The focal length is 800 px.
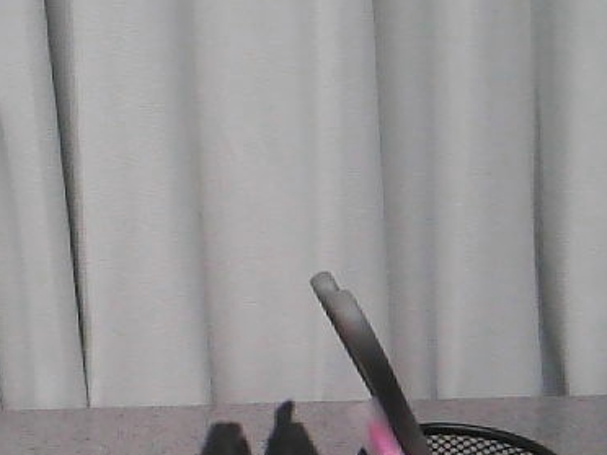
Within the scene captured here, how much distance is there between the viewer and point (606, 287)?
715mm

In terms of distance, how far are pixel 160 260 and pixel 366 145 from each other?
19.4 centimetres

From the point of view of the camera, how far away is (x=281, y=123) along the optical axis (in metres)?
0.68

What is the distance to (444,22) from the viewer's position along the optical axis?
0.67 metres

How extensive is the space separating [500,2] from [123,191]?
1.125ft

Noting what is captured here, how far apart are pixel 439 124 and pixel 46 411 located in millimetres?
407

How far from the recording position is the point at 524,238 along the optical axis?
714 millimetres

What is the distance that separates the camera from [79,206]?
650 millimetres

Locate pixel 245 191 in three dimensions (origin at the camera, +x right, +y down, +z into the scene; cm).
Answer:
(-5.0, -3.1, 69.4)

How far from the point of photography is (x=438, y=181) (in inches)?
27.19

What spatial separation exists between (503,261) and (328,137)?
0.625 ft

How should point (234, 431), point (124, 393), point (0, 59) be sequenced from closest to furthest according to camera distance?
point (234, 431) → point (0, 59) → point (124, 393)

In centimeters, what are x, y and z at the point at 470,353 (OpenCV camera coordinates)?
(14.5, 11.0, 70.8)

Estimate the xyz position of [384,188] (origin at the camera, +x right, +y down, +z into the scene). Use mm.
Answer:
(69, -34, 698)

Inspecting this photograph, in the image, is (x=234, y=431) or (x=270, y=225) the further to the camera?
(x=270, y=225)

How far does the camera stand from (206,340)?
692 mm

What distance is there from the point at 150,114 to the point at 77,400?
0.25 metres

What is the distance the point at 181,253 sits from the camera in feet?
2.19

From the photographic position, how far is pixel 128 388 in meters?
0.67

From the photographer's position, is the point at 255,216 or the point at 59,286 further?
the point at 255,216

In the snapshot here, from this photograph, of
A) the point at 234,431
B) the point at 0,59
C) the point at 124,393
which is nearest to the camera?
the point at 234,431

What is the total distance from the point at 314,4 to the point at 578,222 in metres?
0.29

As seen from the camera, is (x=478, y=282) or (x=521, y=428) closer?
(x=521, y=428)
